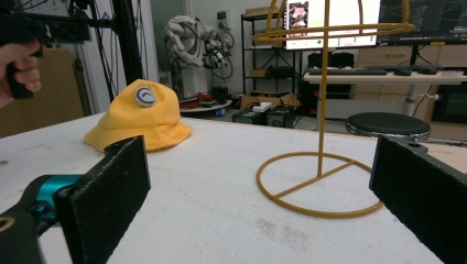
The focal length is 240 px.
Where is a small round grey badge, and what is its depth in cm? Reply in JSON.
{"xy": [144, 97], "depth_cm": 45.1}
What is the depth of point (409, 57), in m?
2.02
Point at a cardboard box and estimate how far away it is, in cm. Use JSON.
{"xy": [281, 99], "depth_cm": 264.2}
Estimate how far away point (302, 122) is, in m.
2.57
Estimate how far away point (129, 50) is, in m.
1.45
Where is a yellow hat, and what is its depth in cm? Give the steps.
Pixel: (143, 112)
Endpoints: (88, 141), (177, 103)
Apparent size = √((177 - 88)² + (141 - 103)²) = 97 px
Actual size ≈ 18.8 cm
Depth = focal length · actual size / apparent size = 240 · 18.8 / 97 = 46.5 cm
